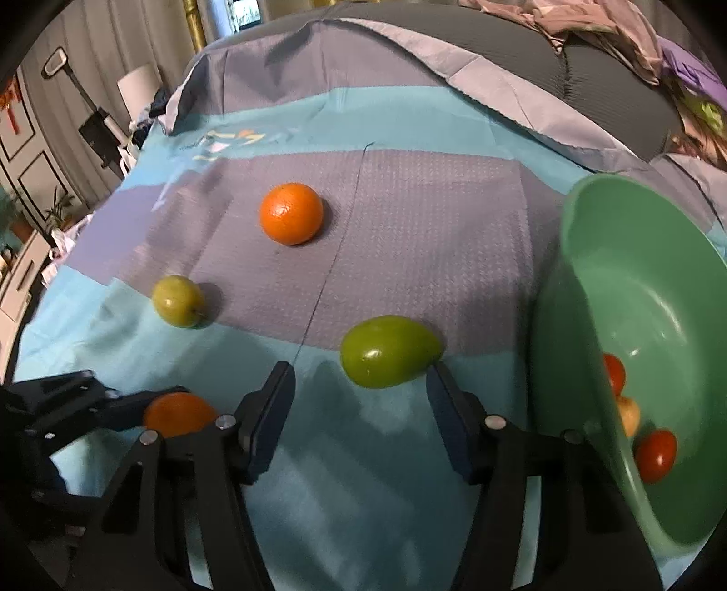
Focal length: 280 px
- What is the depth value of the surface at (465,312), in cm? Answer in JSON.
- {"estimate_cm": 13.2}
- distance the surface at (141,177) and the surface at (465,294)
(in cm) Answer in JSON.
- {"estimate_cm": 51.0}
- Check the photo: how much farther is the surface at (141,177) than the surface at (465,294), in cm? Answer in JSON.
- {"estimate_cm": 18.7}
